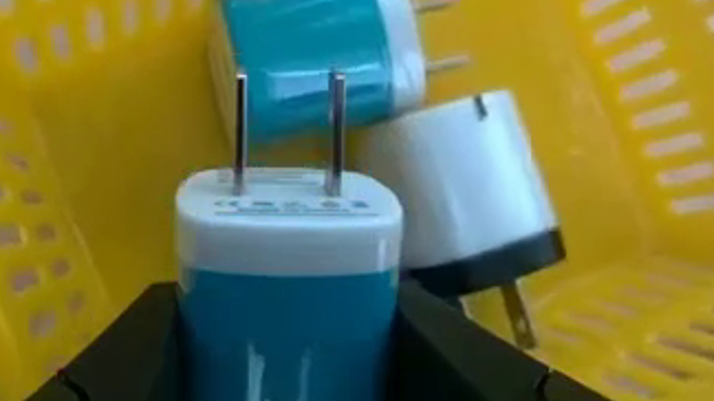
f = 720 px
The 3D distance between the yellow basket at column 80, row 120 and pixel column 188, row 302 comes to seven centimetres.
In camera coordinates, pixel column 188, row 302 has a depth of nine centimetres.
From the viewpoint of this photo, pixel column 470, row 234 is fourteen centimetres away.
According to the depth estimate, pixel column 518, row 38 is eighteen centimetres from the camera.
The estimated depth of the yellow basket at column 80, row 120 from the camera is fourteen centimetres.
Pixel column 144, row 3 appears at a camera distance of thirteen centimetres.
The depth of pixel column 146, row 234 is fifteen centimetres.
